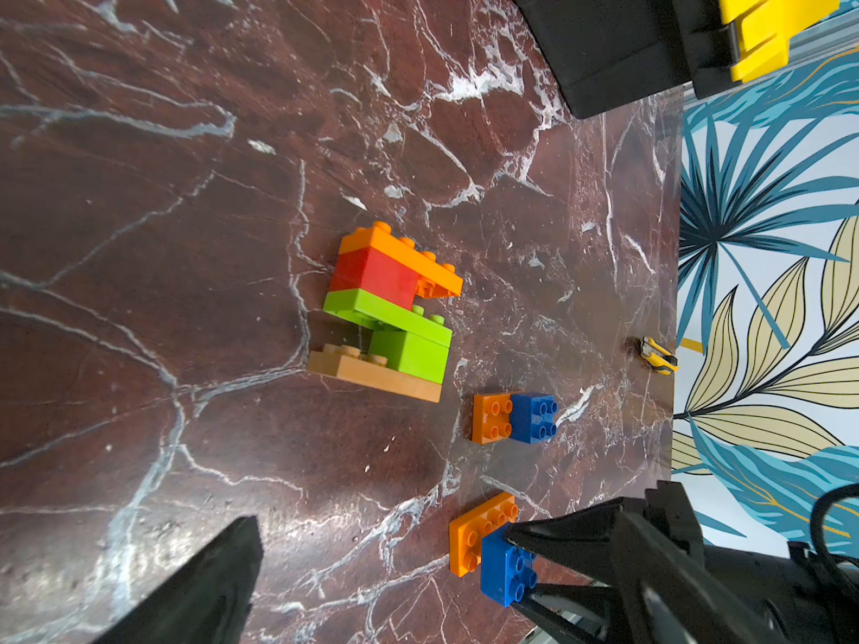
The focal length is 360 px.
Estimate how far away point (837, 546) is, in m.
0.51
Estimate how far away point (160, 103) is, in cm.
13.9
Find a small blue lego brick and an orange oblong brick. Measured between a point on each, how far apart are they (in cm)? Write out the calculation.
Small blue lego brick: at (507, 575), depth ≈ 22.1 cm
Orange oblong brick: at (467, 530), depth ≈ 24.9 cm
Offset across the image ≈ 2.4 cm
Depth offset = 24.9 − 22.1 = 2.8 cm
Total distance = √(offset across the image² + depth offset²) = √(2.4² + 2.8²) = 3.7 cm
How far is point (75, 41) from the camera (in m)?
0.12
